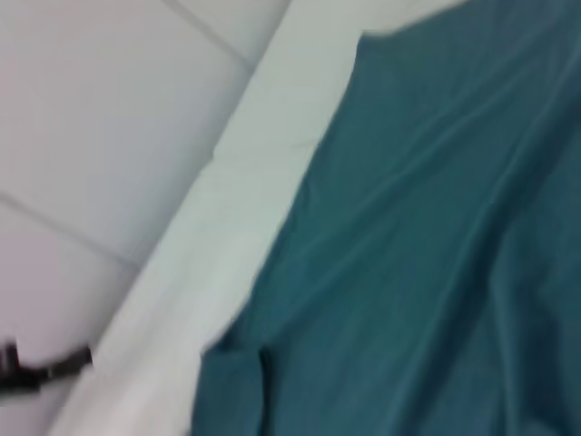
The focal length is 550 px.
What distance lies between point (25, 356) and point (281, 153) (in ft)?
1.62

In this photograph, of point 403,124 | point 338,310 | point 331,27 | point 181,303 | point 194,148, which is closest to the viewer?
point 338,310

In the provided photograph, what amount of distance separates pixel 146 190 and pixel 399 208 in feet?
1.74

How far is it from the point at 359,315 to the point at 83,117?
1.898ft

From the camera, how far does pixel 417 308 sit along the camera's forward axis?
0.39 m

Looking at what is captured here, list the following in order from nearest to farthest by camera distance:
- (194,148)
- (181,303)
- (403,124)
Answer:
(403,124) < (181,303) < (194,148)

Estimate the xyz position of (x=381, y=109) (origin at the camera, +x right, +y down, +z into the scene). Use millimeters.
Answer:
(88, -114, 567)

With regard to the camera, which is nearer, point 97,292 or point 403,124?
point 403,124

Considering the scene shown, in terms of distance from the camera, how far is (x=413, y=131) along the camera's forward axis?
50.8cm

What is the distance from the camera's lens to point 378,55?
0.63 meters

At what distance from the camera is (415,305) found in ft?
1.29

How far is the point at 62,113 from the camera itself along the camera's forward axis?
80.6cm

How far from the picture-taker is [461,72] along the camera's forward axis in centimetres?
50.2

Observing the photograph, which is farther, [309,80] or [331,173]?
[309,80]

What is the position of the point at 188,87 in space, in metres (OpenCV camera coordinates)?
(-0.174, -0.215, 0.895)

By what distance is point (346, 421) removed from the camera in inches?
15.37

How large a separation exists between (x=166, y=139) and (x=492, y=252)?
640 millimetres

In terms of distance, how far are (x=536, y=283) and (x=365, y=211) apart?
188mm

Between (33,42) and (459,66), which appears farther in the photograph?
(33,42)

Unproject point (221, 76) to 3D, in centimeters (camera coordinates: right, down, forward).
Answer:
(-12.5, -24.0, 92.2)

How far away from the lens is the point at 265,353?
1.607 ft

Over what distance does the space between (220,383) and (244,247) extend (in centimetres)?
17.9

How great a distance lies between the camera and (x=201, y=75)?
905 mm
